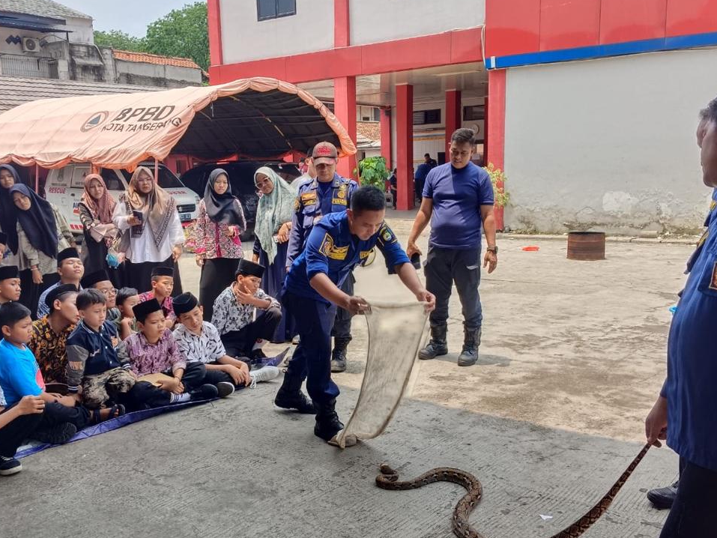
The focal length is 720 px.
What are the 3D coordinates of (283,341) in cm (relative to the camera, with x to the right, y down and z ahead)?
(-71, 69, 684)

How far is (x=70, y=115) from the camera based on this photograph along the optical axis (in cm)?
1322

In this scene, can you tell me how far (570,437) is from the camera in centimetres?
426

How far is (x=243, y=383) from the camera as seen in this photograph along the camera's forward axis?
17.6 ft

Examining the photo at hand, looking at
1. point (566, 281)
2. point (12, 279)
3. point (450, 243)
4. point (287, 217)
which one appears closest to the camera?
point (12, 279)

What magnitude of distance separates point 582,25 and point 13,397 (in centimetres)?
1281

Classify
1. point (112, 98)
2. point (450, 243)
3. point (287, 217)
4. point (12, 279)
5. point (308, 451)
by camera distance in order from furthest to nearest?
point (112, 98) → point (287, 217) → point (450, 243) → point (12, 279) → point (308, 451)

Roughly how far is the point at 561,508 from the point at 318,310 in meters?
1.72

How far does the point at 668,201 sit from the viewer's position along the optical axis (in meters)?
13.7

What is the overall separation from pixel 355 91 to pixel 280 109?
570 cm

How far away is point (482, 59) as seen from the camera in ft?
51.2

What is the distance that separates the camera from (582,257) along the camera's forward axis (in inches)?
445

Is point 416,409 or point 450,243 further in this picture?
point 450,243

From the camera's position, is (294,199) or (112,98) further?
(112,98)

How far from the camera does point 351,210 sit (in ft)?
13.3

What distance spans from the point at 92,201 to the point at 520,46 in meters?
10.3

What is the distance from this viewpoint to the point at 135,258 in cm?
705

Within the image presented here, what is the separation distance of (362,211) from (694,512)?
2.46m

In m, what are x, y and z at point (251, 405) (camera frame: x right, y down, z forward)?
(-0.75, 0.95, 4.97)

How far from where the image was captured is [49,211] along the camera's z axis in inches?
266

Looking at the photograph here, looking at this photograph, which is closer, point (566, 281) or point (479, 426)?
point (479, 426)

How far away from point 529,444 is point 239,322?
2.74 meters

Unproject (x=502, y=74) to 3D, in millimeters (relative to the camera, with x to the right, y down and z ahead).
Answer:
(2959, -3998, 15172)
